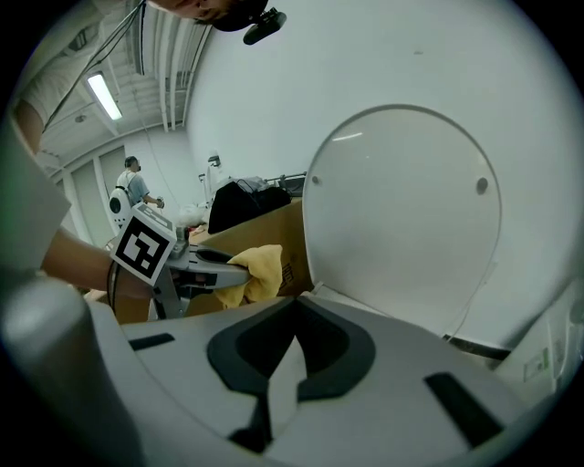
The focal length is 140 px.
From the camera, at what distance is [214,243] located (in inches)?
11.23

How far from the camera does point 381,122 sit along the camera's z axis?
0.495 ft

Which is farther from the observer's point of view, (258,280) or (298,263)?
(298,263)

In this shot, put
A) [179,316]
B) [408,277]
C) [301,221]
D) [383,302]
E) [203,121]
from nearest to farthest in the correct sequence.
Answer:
[179,316] < [408,277] < [383,302] < [301,221] < [203,121]

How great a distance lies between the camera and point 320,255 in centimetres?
32.3

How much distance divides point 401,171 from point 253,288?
290 mm

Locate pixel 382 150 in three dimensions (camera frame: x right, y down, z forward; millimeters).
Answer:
(129, -117, 165)

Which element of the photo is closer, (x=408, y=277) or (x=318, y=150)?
(x=408, y=277)

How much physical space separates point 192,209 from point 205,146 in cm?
160.6

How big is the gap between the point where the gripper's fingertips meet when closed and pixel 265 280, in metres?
0.12

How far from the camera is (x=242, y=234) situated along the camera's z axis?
329 millimetres

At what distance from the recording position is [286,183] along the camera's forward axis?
0.64 meters

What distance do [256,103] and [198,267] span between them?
0.88 metres

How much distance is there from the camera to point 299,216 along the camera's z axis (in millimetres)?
451

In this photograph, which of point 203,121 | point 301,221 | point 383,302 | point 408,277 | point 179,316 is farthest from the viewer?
point 203,121

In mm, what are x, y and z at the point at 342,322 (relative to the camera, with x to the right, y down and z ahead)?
(26, 51, 65)

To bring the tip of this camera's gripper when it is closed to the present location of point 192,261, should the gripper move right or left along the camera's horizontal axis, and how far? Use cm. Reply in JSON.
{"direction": "left", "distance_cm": 12.6}

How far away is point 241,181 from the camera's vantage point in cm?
39.7

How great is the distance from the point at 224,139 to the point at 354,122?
126.7 cm

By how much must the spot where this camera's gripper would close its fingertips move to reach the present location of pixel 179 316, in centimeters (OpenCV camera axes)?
(-15.2, 6.6, 3.2)

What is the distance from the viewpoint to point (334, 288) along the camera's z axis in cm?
32.6

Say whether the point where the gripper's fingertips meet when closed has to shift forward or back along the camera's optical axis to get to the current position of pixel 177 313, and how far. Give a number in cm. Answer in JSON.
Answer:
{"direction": "forward", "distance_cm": 2.9}

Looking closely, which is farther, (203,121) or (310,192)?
(203,121)

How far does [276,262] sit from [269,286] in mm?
43

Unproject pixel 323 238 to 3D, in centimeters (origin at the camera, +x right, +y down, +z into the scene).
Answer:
(6.4, 2.0, 30.1)

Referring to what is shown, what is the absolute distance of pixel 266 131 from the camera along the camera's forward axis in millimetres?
639

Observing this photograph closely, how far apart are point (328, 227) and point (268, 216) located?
0.17 meters
